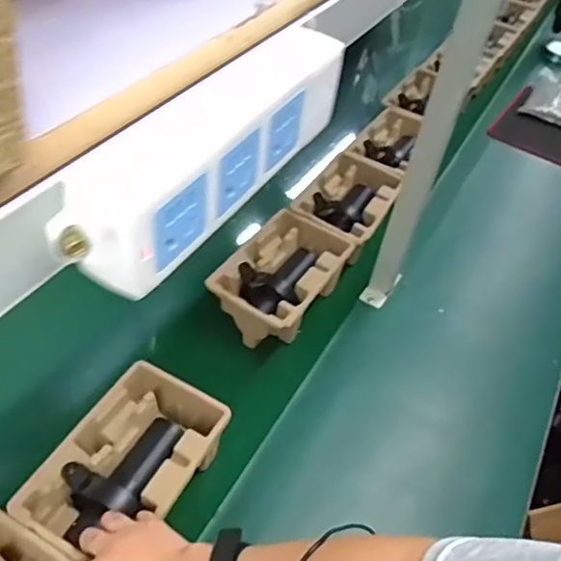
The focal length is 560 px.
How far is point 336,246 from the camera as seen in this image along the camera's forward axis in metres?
0.917

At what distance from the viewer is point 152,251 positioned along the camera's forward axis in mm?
215

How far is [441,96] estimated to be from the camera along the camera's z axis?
2.351ft

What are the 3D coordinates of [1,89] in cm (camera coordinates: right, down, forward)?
(-7.6, -5.2, 15.2)

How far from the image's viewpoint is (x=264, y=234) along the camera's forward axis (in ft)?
3.033

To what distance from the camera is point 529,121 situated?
1390mm

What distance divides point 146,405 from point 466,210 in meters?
0.842

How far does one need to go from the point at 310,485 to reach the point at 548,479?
3.036ft

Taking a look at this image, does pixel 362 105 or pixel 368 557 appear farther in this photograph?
pixel 362 105

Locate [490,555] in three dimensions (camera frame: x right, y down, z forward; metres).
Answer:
(0.121, 0.159, 0.323)

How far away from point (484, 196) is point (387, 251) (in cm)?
44.7

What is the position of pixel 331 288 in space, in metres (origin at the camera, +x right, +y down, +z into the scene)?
(0.087, 0.014, 0.966)

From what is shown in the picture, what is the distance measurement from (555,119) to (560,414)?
0.727 meters

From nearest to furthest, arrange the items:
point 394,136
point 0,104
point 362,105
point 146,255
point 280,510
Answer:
1. point 0,104
2. point 146,255
3. point 280,510
4. point 394,136
5. point 362,105

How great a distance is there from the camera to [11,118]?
16.1cm

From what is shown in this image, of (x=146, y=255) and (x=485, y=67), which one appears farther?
(x=485, y=67)

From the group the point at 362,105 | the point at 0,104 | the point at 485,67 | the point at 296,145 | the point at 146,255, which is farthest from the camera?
the point at 362,105

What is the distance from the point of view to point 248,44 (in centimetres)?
26.4

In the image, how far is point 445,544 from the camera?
358 millimetres

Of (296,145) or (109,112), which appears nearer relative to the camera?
(109,112)

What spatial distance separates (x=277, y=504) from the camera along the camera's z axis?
721 mm

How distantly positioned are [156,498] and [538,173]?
3.551ft

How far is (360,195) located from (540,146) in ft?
2.155
